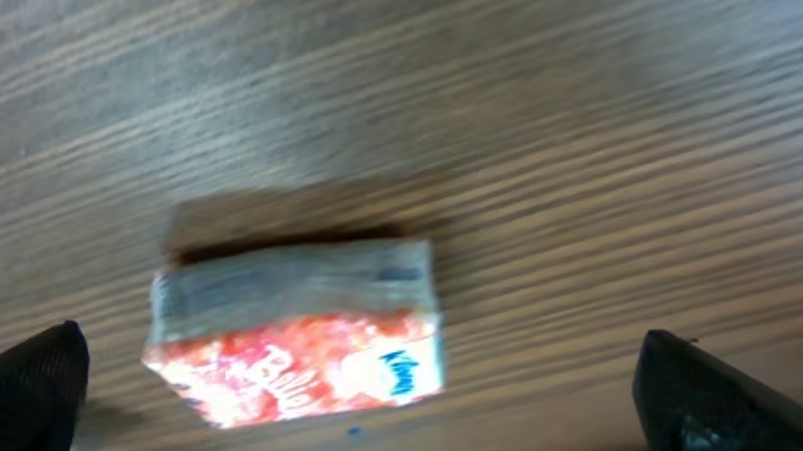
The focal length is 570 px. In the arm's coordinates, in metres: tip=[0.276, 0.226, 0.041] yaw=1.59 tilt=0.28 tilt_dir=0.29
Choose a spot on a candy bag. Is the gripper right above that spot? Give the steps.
Candy bag: pixel (298, 326)
Spot straight below the gripper: (345, 148)
Gap right in the image: about -0.013 m
Gap up in the image: about -0.032 m
Image right, in the arm's axes = (cos(yaw), sin(yaw)) = (cos(1.59), sin(1.59)) = (-0.019, 1.000)
Image up, in the arm's axes = (-sin(yaw), cos(yaw)) = (-1.000, -0.019)
Move = gap right * image right + gap up * image up = -0.013 * (-0.019, 1.000) + (-0.032) * (-1.000, -0.019) = (0.032, -0.012) m
New position = tip + move = (0.276, 0.226) + (0.032, -0.012) = (0.308, 0.214) m
Distance to move = sqrt(0.032^2 + (-0.012)^2) = 0.034 m
Lined up (within 0.02 m)? 0.034 >= 0.02, so no
